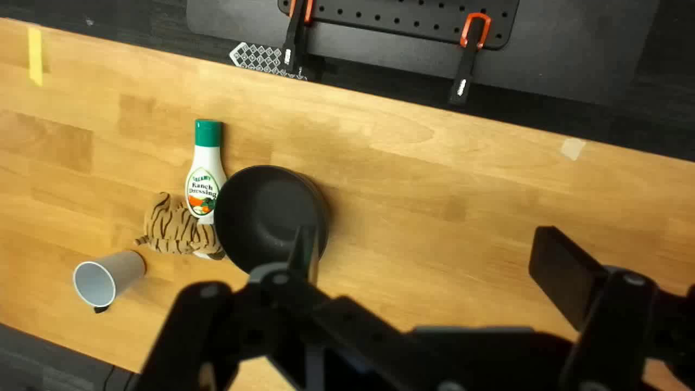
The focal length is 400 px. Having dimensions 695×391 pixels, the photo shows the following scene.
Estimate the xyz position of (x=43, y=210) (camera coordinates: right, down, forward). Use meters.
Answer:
(-0.562, 0.024, 0.734)

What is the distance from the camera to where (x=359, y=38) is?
0.539 metres

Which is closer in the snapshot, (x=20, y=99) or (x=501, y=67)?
(x=501, y=67)

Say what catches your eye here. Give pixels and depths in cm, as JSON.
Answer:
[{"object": "tiger", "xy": [176, 231], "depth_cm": 58.6}]

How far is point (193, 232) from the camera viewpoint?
0.593 m

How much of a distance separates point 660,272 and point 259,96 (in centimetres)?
59.6

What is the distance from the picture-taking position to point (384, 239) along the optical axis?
23.41 inches

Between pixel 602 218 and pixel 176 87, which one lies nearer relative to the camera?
pixel 602 218

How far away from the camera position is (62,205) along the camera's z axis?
0.721 meters

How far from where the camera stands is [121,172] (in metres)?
0.672

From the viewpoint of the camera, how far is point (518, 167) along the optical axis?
53.0cm

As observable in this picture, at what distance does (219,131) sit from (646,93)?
48.73 inches

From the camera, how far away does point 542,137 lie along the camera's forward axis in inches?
20.31

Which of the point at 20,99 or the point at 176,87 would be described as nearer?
the point at 176,87

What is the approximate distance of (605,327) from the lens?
88mm

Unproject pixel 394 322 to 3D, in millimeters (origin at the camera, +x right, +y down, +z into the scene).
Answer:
(70, 195, 621)

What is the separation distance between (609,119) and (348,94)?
1.033 metres

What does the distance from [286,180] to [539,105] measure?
3.227 ft
